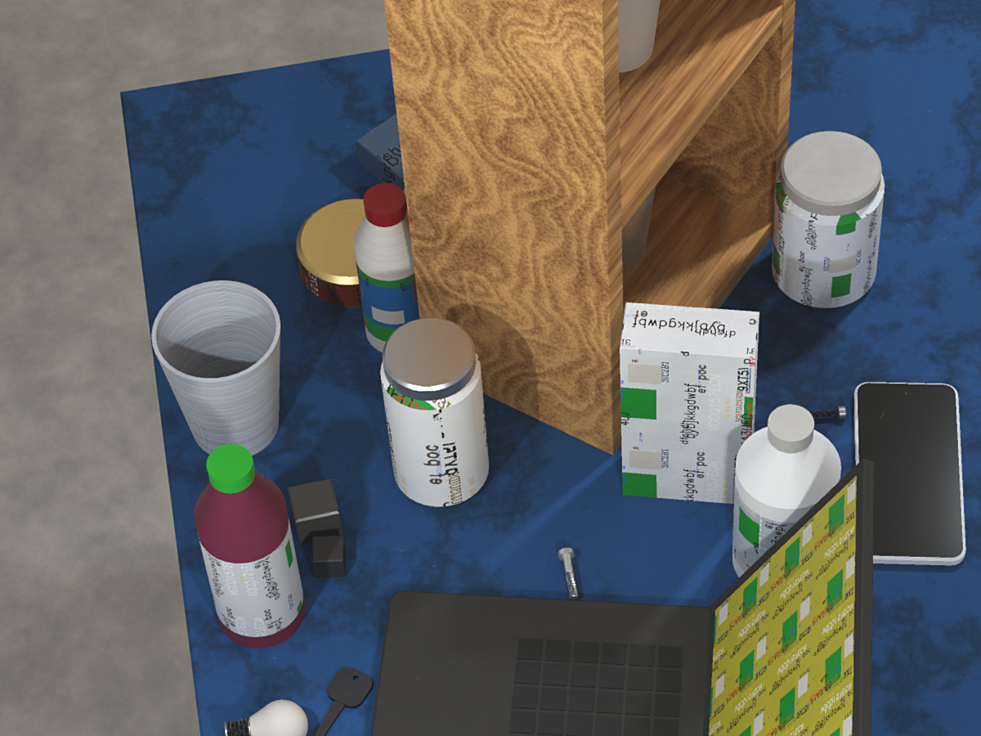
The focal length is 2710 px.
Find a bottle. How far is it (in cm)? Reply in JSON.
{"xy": [779, 481], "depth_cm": 177.9}
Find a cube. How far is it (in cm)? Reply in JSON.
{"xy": [329, 556], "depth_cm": 188.5}
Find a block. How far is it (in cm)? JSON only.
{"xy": [315, 510], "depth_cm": 189.8}
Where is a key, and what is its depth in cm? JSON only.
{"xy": [345, 695], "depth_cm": 183.7}
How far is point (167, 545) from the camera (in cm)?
291.6
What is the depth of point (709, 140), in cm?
202.8
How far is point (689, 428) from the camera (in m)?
1.856
